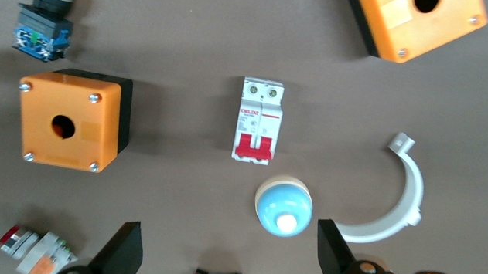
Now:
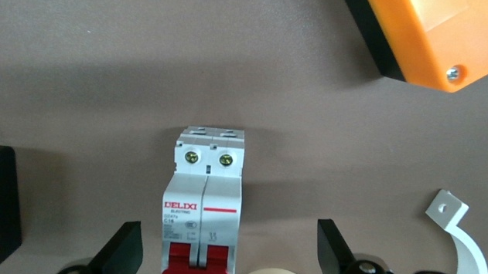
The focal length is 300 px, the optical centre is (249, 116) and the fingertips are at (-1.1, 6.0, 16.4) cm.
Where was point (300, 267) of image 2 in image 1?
[305, 178]
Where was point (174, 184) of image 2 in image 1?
[244, 102]
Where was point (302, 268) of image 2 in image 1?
[306, 179]
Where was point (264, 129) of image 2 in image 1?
[292, 82]
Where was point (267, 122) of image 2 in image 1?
[295, 78]
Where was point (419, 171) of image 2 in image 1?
[386, 119]
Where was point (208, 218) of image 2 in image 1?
[263, 120]
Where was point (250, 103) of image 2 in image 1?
[286, 65]
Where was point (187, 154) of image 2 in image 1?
[251, 88]
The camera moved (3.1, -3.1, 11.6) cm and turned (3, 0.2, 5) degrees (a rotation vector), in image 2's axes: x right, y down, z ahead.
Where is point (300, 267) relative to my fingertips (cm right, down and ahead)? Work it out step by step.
In image 1: (305, 178)
Lens distortion: small
Corrected for the turn = (305, 178) rotated by (-3, -0.2, -5) degrees = (311, 189)
Parallax in y = 189 - 267 = -78 px
Pixels from centre = 189 - 116 = 73 px
Depth = (focal length · move down - pixels from centre · move ahead) / parallax = (300 · (-3.1) - 73 · 11.6) / (-78) = (-930 - 846.8) / (-78) = -1776.8 / (-78) = 22.8 cm
Right of the camera = (x - centre x) · depth / focal length = (300 - 249) · 22.8 / 300 = 3.9 cm
Down from the camera = (y - centre y) · depth / focal length = (267 - 116) · 22.8 / 300 = 11.5 cm
Offset = (right, down, depth) - fingertips = (3.9, 11.5, 22.8) - (-1.1, 6.0, 16.4) = (5.0, 5.5, 6.4) cm
Between the fingers? no
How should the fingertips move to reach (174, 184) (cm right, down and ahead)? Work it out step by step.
In image 1: (244, 102)
Lens distortion: small
Corrected for the turn = (244, 102) rotated by (-3, -0.2, -5) degrees = (242, 118)
Parallax in x = 242 - 174 = 68 px
Pixels from centre = 242 - 249 = -7 px
Depth = (focal length · move right - pixels from centre · move ahead) / parallax = (300 · 3.1 - (-7) · 11.6) / 68 = (930 - (-81.2)) / 68 = 1011.2 / 68 = 14.9 cm
Right of the camera = (x - centre x) · depth / focal length = (174 - 249) · 14.9 / 300 = -3.7 cm
Down from the camera = (y - centre y) · depth / focal length = (184 - 116) · 14.9 / 300 = 3.4 cm
Offset = (right, down, depth) - fingertips = (-3.7, 3.4, 14.9) - (-1.1, 6.0, 16.4) = (-2.6, -2.6, -1.5) cm
Between the fingers? no
